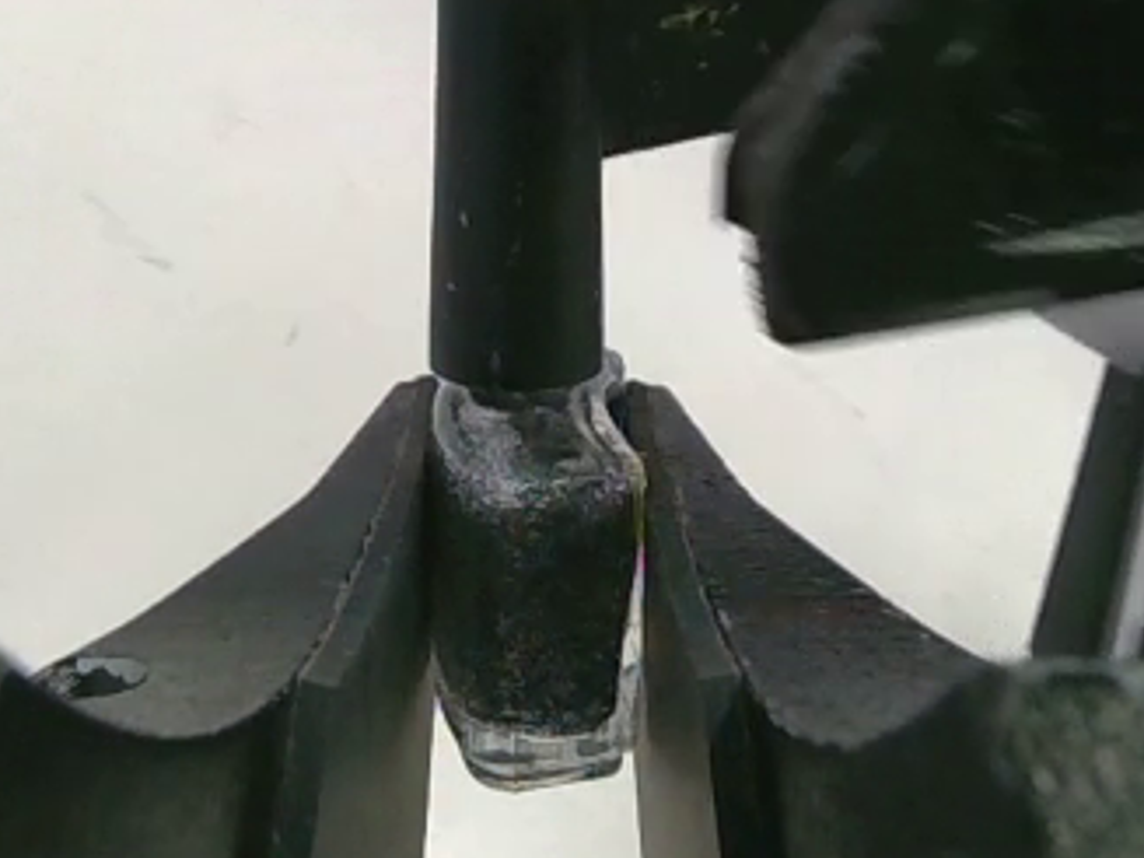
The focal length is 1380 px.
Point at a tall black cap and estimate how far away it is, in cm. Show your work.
Position in the image: (516, 96)
Edge pixels: (435, 185), (599, 185)
Apparent size = 599 − 435 = 164 px
Physical size ≈ 1.5 cm
Depth = focal length × physical size ÷ apparent size = 1380 × 1.5 ÷ 164 = 12.6 cm
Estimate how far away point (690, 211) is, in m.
0.730
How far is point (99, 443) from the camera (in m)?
0.536
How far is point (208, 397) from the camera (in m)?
0.565
